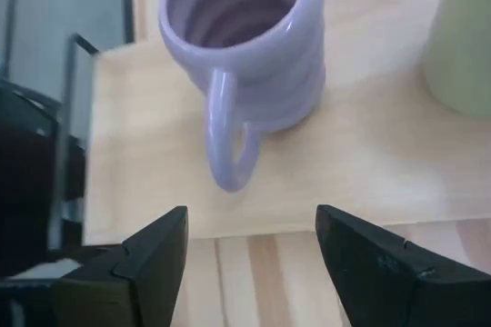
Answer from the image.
I need to line up with the lavender mug at <255, 72>. How far sideways? [m]
Right: 0.006 meters
how much further does the gripper need to advance to be level with the lavender mug at <255, 72>
[m]
0.060 meters
